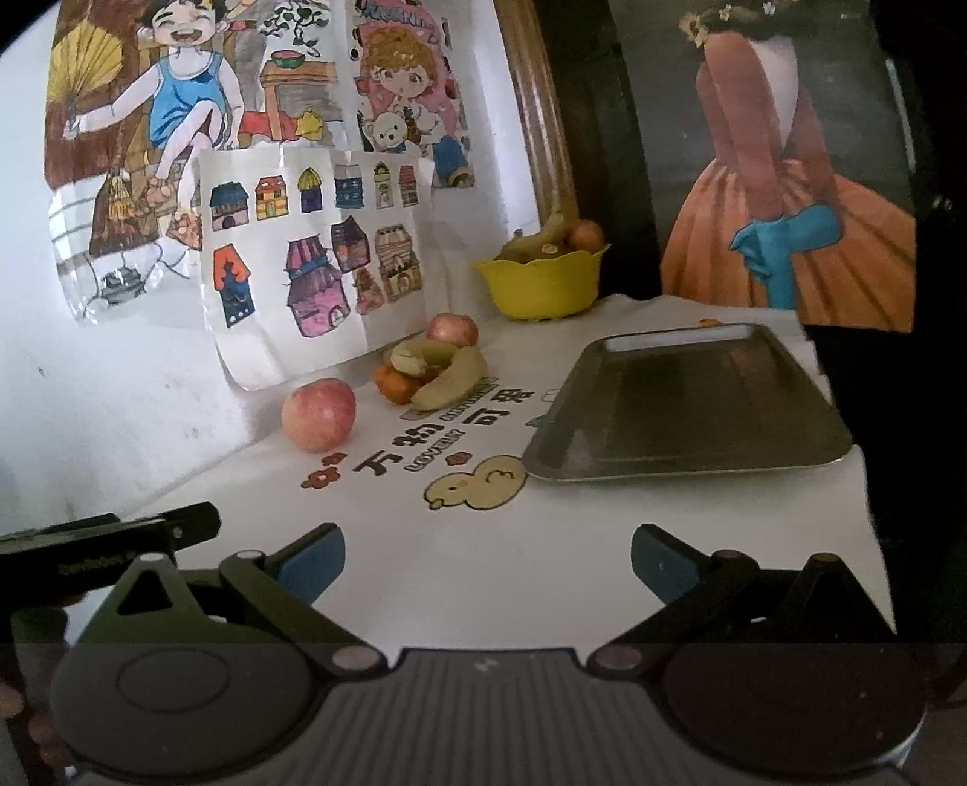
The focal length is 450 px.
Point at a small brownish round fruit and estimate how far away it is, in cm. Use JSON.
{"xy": [317, 410], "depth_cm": 34.1}
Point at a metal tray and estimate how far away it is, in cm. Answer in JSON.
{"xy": [696, 399], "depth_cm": 32.9}
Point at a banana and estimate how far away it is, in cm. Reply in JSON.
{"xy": [468, 367], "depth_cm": 43.0}
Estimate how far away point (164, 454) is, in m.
0.331
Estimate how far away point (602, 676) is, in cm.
5.1
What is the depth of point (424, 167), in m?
0.576
